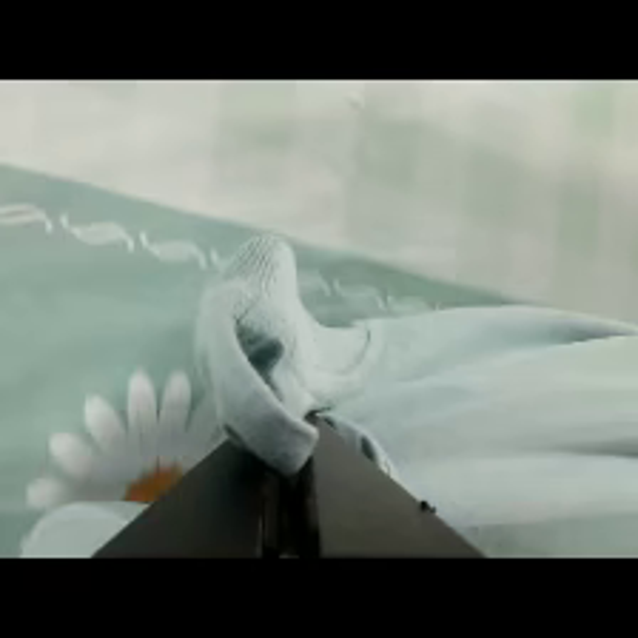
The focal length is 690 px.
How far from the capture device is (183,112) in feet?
1.037

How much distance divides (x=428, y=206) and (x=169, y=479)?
204 mm

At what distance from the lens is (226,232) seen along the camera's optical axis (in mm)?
326

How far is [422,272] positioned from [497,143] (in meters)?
0.096

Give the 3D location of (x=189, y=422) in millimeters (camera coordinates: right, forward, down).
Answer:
(-50, 317, 43)

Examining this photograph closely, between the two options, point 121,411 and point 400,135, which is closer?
point 121,411

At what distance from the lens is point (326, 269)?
0.353 m

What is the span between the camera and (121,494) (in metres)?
0.303

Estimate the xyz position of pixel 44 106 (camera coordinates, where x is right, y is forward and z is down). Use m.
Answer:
(-0.106, 0.287, -0.094)

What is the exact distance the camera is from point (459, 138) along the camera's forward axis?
39.5 cm

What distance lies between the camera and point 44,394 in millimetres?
287

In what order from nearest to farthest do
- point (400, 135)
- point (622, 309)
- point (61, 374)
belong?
point (61, 374), point (400, 135), point (622, 309)

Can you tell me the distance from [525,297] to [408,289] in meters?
0.091

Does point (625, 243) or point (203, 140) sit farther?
point (625, 243)

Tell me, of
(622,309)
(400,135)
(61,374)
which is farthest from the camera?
(622,309)

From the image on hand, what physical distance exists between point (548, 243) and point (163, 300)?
0.253m

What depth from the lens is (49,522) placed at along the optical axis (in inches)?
11.25

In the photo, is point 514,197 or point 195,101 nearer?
point 195,101

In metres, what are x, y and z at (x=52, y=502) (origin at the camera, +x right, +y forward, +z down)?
(-0.103, 0.289, 0.073)

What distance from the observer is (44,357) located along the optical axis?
0.287m

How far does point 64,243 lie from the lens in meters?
0.291

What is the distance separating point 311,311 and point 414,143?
0.114 m

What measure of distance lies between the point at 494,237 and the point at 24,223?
0.263 m
